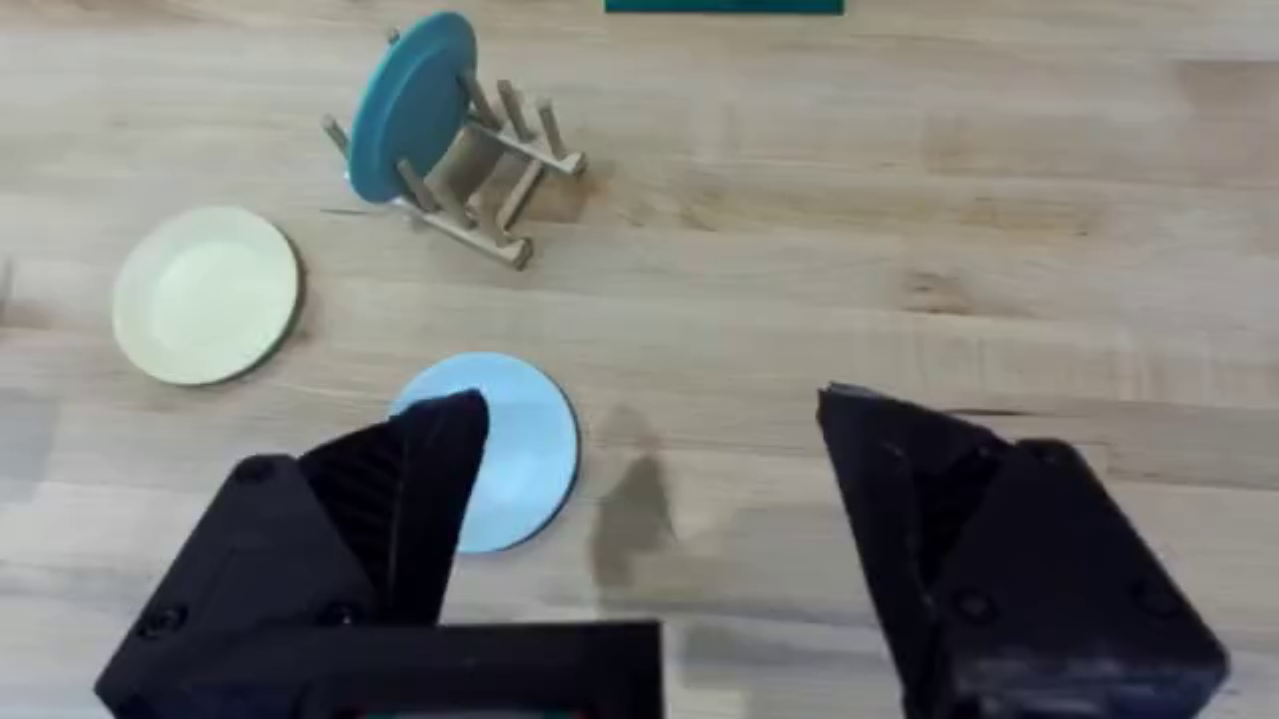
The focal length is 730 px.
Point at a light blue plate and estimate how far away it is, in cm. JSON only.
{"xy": [502, 444], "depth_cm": 41.9}
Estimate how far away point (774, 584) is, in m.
0.40
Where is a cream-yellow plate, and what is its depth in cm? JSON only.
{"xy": [206, 294], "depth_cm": 45.7}
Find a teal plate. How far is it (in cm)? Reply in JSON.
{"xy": [412, 106], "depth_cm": 38.4}
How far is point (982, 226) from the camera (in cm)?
44.5
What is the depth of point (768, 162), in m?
0.46
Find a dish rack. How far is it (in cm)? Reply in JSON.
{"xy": [476, 178], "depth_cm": 46.9}
